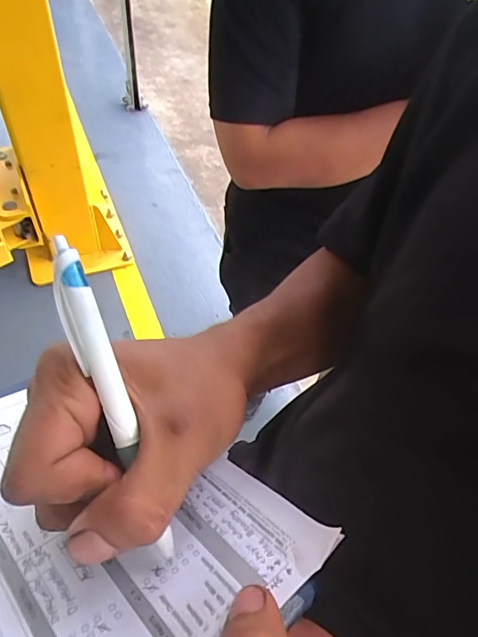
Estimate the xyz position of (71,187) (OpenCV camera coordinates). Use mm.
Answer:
(-636, -503, 1743)

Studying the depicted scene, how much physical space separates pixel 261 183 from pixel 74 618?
59.8 cm

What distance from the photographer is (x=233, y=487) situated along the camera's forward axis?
9.25 inches

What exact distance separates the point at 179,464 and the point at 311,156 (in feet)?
1.84

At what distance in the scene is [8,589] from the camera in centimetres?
18.7

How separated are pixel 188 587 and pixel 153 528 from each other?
0.04 m

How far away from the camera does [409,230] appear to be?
27.6 centimetres

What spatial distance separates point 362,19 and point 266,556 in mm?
672

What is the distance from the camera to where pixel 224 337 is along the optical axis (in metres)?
0.25

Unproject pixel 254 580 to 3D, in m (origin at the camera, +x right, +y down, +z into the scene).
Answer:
(0.007, 0.109, 0.189)

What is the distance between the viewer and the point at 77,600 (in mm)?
181

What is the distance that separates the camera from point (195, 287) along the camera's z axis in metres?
1.85

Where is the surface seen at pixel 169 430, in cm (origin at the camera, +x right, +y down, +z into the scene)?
(-2.7, 4.4, 17.8)

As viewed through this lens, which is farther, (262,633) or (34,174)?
(34,174)

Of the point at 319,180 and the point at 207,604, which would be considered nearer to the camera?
the point at 207,604

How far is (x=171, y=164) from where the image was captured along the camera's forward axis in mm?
2413

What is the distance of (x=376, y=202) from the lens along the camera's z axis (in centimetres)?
31.4

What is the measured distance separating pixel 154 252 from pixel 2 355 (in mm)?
703

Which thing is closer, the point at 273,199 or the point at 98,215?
the point at 273,199

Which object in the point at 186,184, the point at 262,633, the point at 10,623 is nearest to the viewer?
the point at 262,633

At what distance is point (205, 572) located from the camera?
0.19 metres

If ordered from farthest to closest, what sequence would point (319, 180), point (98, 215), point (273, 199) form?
1. point (98, 215)
2. point (273, 199)
3. point (319, 180)
